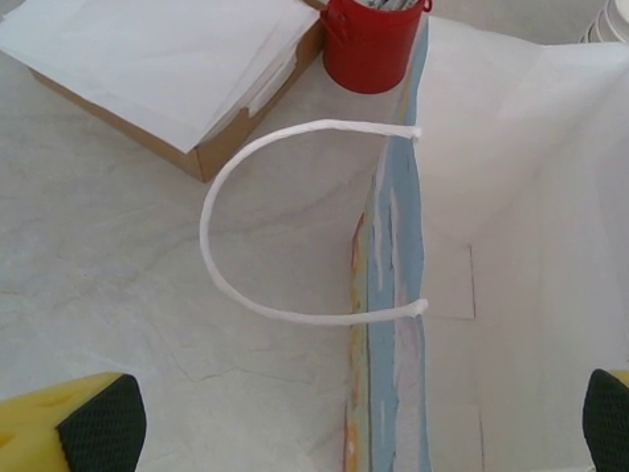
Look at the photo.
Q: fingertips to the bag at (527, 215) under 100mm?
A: Nope.
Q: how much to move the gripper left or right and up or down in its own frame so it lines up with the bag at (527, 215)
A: 115mm to the right, 92mm down.
